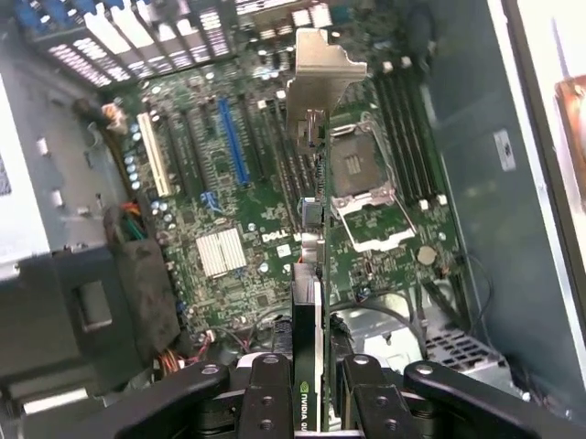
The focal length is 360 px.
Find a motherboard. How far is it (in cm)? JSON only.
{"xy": [214, 162], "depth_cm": 38.0}
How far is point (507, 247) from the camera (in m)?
0.301
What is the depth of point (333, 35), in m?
0.374
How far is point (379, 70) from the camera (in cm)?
38.0
